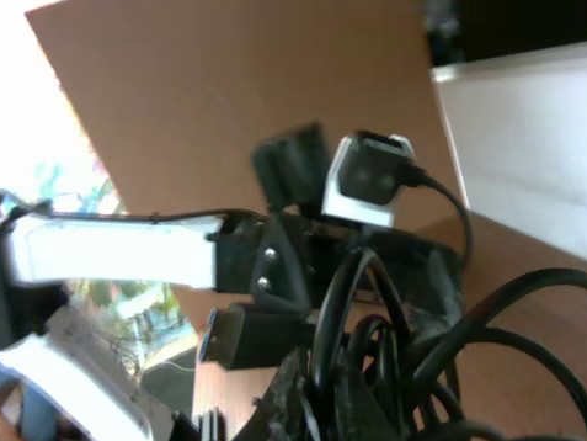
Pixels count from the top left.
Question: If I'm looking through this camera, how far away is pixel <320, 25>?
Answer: approximately 0.906 m

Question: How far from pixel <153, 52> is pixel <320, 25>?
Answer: approximately 0.371 m

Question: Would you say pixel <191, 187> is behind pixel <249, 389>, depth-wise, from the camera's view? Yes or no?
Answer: yes

